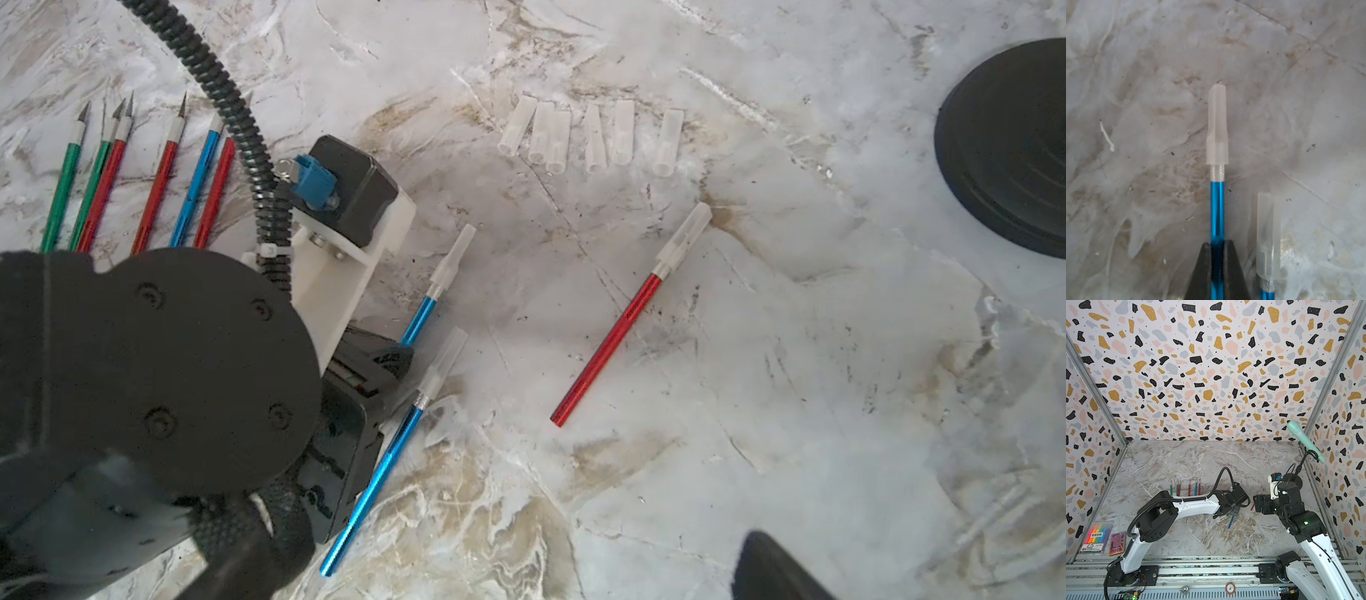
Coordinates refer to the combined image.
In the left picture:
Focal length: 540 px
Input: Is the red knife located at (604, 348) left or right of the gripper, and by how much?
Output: My estimate is 5.3 centimeters to the right.
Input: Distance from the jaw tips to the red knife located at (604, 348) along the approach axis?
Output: It's 18.2 centimeters.
